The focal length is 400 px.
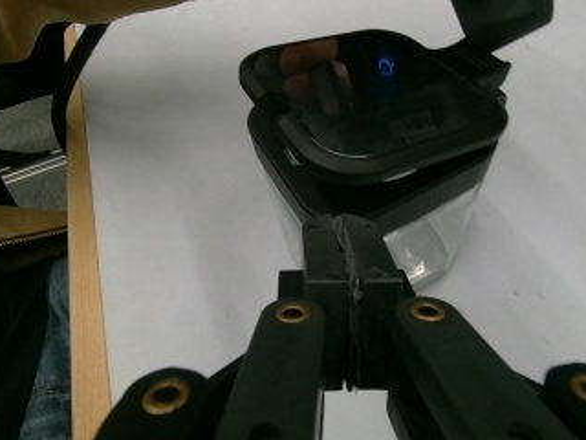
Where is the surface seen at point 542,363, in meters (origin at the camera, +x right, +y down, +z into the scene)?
(0.103, 0.059, 0.160)

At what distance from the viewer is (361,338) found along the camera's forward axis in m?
0.073

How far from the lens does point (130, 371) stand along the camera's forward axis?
18.4 centimetres

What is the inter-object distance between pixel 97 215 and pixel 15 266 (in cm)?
12.5

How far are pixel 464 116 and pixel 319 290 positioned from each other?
0.087 m

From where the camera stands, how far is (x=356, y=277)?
0.075 m

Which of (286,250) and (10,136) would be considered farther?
(10,136)

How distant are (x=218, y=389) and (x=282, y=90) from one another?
0.352 ft

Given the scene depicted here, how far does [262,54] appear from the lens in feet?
0.486

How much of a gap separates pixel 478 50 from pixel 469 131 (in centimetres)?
5.1

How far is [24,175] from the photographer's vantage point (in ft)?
4.239

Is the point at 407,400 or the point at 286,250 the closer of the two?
the point at 407,400

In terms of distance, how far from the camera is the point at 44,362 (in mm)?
260

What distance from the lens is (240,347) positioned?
0.602 ft

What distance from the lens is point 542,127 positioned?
234 mm

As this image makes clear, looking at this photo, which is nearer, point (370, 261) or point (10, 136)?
point (370, 261)

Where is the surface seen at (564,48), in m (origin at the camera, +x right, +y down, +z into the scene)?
(0.192, -0.121, 0.273)
